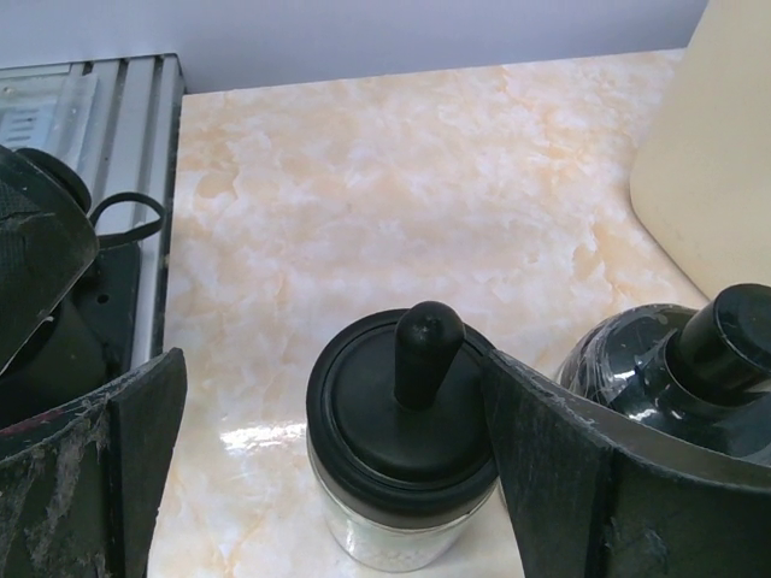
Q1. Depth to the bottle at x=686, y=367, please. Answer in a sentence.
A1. The bottle at x=686, y=367 sits 133 mm from the camera.

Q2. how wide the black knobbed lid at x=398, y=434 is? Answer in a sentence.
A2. For the black knobbed lid at x=398, y=434, the width is 49 mm.

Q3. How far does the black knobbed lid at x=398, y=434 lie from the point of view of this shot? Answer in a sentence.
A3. The estimated depth of the black knobbed lid at x=398, y=434 from the camera is 139 mm.

